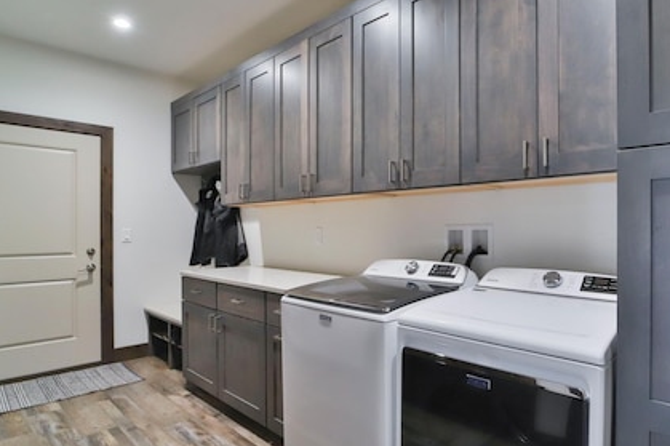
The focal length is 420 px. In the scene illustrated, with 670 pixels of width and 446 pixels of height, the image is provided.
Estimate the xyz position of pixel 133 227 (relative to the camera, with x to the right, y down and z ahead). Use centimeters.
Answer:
(-174, 5, 417)

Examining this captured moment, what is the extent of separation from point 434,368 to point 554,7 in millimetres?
1333

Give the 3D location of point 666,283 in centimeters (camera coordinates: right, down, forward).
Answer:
(78, 14, 88)

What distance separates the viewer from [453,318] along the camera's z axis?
1360 millimetres

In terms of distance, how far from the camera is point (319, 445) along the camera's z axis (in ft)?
5.98

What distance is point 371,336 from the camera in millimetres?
1566

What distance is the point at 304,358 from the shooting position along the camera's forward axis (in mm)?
1900

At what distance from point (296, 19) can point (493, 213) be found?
2070 millimetres

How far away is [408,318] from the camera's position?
58.1 inches

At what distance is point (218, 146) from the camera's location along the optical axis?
3.56 meters

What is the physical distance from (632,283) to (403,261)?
134cm

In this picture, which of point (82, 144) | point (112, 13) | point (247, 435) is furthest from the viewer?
point (82, 144)

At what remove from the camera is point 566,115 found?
138cm

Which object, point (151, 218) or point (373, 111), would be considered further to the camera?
point (151, 218)

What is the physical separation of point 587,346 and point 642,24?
2.68 feet

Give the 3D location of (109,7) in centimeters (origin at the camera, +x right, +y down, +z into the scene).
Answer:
(-142, -141, 308)

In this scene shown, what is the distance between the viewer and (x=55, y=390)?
138 inches

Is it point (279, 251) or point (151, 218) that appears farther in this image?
point (151, 218)

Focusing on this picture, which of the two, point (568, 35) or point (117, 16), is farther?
point (117, 16)

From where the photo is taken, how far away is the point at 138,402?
323 centimetres

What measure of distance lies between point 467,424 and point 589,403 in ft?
1.32

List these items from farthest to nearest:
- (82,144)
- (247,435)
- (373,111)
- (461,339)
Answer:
(82,144) > (247,435) > (373,111) > (461,339)

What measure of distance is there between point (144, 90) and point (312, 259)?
93.8 inches
